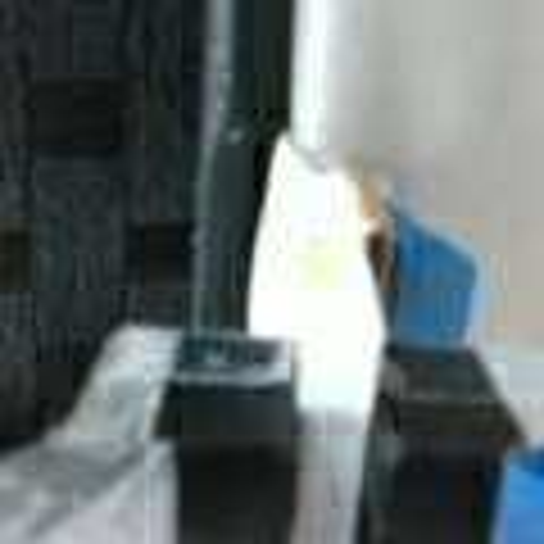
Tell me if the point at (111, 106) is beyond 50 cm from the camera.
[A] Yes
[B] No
B
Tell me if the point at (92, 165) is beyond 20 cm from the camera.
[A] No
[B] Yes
B
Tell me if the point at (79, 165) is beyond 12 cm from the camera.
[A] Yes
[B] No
A
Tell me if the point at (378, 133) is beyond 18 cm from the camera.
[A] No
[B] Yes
A
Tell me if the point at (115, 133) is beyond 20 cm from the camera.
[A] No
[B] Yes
B
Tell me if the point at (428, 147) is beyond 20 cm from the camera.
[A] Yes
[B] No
B
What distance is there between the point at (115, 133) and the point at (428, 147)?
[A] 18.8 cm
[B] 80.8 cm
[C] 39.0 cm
A
